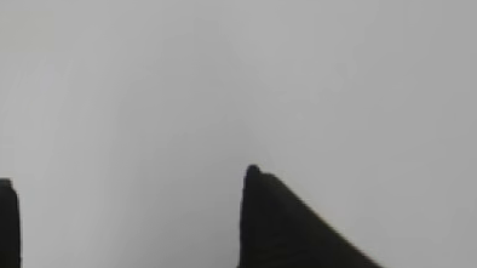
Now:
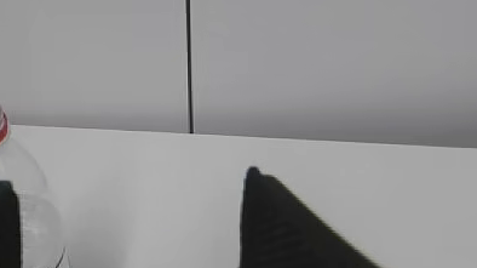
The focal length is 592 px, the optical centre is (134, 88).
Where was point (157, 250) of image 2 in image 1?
out of view
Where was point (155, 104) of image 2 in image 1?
out of view
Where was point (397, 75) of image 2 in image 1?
out of view
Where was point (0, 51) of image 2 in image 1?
out of view
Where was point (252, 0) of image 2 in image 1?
out of view
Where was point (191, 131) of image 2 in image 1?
out of view
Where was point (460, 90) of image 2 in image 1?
out of view
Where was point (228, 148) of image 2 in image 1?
out of view
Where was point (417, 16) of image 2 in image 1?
out of view
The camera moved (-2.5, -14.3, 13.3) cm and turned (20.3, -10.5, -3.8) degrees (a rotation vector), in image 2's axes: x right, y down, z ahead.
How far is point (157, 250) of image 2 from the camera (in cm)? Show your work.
Match in image 1: out of view, so can't triangulate
Depth ≈ 48.4 cm
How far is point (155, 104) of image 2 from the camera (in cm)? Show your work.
Match in image 1: out of view, so can't triangulate
Depth ≈ 61.2 cm
